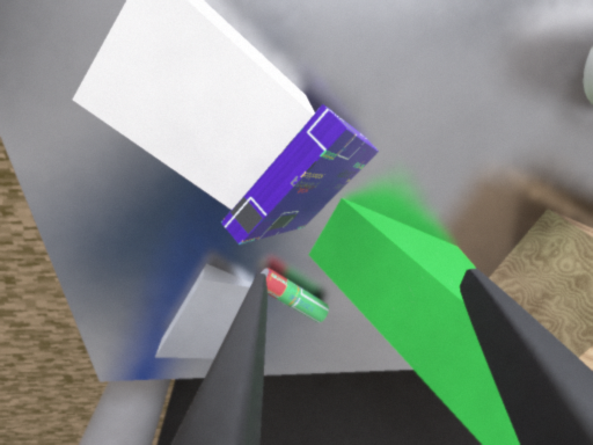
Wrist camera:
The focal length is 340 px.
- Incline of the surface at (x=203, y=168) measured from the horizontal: 0°
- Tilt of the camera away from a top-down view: 29°
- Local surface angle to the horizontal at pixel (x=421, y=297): 54°
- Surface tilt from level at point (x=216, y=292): 19°
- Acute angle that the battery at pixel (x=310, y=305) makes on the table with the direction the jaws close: 41°
